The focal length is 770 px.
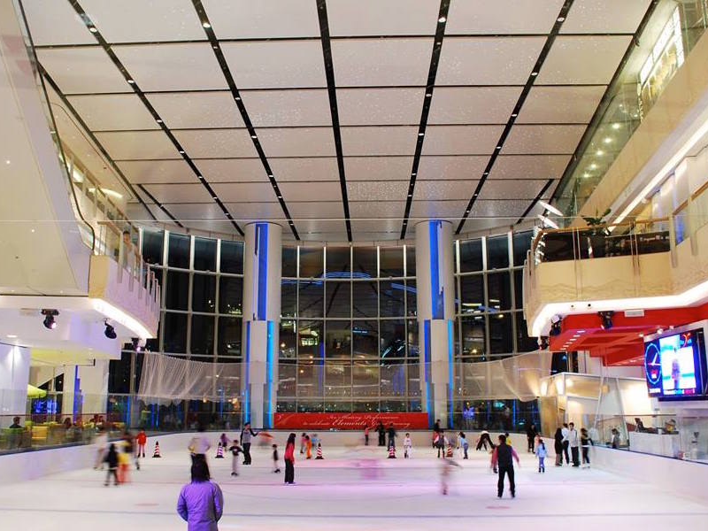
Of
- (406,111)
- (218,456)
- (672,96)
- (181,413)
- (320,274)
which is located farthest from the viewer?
(320,274)

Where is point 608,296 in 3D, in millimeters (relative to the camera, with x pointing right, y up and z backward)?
(5616, -674, -17028)

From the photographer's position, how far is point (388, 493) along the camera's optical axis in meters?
15.8

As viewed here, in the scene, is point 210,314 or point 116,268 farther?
point 210,314

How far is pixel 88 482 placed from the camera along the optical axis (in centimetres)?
1828

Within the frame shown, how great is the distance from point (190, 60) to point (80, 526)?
10.4 m

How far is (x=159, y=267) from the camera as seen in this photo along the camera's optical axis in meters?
36.4

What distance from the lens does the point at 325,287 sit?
39715 mm

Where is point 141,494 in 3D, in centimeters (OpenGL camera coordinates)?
(-432, -465, -1565)

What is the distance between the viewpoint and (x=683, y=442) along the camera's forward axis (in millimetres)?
15703

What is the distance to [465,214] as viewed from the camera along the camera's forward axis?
3226 centimetres

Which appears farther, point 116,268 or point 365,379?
point 365,379

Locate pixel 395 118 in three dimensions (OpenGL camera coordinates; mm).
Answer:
(1125, 4026, -21065)

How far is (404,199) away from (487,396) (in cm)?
839

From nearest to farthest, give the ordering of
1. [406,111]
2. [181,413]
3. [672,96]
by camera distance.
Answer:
[672,96], [406,111], [181,413]

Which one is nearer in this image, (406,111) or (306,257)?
(406,111)

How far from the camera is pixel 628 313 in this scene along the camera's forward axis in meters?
17.5

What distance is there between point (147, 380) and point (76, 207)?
1369 centimetres

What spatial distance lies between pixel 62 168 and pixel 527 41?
997cm

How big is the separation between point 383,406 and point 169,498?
18501 millimetres

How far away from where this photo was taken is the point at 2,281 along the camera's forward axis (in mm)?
16202

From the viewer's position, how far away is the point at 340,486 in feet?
56.7

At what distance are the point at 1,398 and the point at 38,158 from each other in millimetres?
9564
